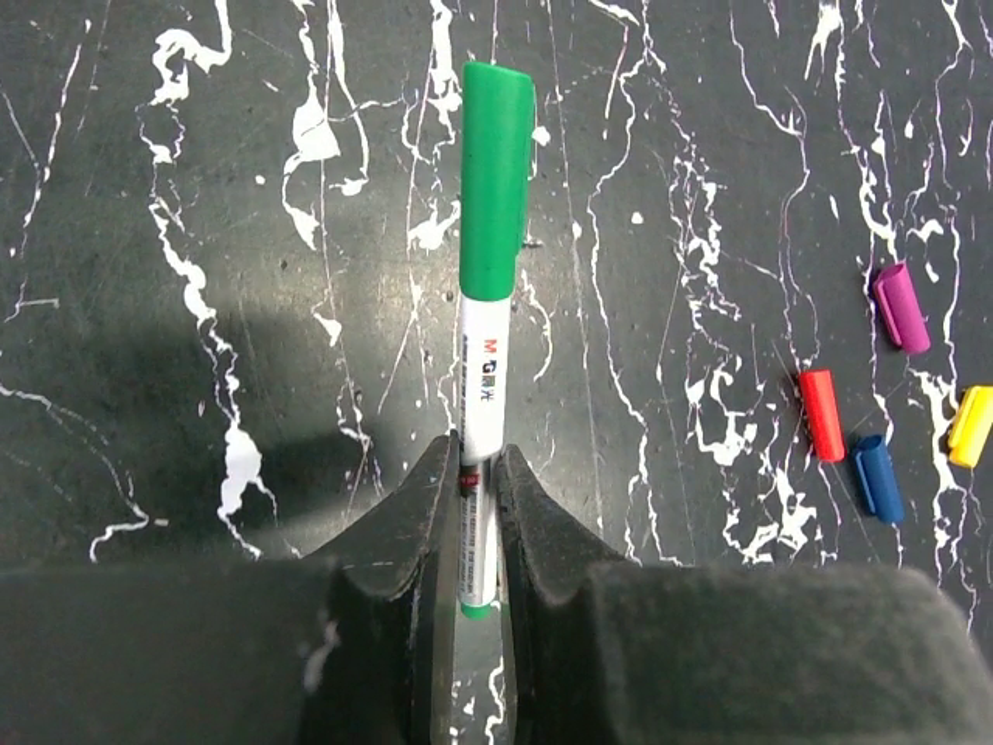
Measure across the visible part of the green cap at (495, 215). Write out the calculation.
Actual size ~ 3.7 cm
Edge pixels: (494, 300), (498, 67)
Apparent size = sqrt((498 - 494)**2 + (300 - 67)**2) = 233 px
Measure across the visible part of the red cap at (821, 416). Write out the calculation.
Actual size ~ 4.2 cm
Edge pixels: (813, 369), (830, 461)
Apparent size = sqrt((830 - 813)**2 + (461 - 369)**2) = 94 px
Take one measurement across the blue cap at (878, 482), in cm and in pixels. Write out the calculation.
Actual size ~ 4.1 cm
Edge pixels: (866, 438), (889, 522)
Apparent size = sqrt((889 - 866)**2 + (522 - 438)**2) = 87 px
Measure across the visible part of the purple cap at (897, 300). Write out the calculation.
Actual size ~ 4.2 cm
Edge pixels: (887, 268), (913, 352)
Apparent size = sqrt((913 - 887)**2 + (352 - 268)**2) = 88 px
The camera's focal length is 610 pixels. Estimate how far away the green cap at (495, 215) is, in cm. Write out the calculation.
Depth = focal length * actual size / apparent size = 610 * 3.7 / 233 = 9.7 cm
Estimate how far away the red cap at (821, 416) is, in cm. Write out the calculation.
Depth = focal length * actual size / apparent size = 610 * 4.2 / 94 = 27.3 cm
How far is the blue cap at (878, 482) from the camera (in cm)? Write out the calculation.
Depth = focal length * actual size / apparent size = 610 * 4.1 / 87 = 28.7 cm
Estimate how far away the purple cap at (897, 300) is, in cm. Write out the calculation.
Depth = focal length * actual size / apparent size = 610 * 4.2 / 88 = 29.1 cm
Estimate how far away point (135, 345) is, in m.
0.180
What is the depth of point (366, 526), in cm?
9.2
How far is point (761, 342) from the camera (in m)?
0.257
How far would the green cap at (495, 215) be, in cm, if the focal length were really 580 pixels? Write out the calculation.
Depth = focal length * actual size / apparent size = 580 * 3.7 / 233 = 9.2 cm
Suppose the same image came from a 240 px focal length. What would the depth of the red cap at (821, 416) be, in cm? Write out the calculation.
Depth = focal length * actual size / apparent size = 240 * 4.2 / 94 = 10.7 cm
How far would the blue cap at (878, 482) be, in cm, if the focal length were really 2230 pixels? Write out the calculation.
Depth = focal length * actual size / apparent size = 2230 * 4.1 / 87 = 105.1 cm
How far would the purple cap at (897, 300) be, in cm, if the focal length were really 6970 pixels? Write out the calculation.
Depth = focal length * actual size / apparent size = 6970 * 4.2 / 88 = 332.7 cm
